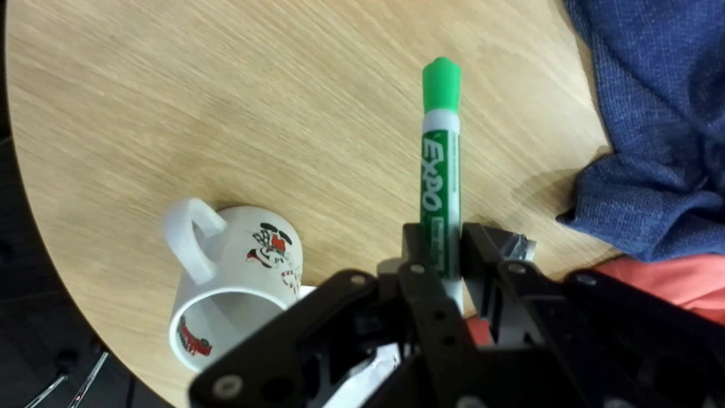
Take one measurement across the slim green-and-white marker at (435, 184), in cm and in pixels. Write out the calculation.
Physical span ≈ 1.5 cm
Opposite edges: (420, 185), (459, 184)
Span in the image = sqrt((459 - 420)^2 + (185 - 184)^2) = 39 px
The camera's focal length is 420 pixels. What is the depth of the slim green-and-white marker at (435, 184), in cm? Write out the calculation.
Distance from the camera = focal length * physical span / span in the image = 420 * 1.5 / 39 = 16.2 cm
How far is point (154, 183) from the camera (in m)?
0.330
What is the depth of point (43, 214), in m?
0.328
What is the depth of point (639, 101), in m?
0.343
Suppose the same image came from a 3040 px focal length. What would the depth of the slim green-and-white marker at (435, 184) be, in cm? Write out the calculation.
Distance from the camera = focal length * physical span / span in the image = 3040 * 1.5 / 39 = 116.9 cm
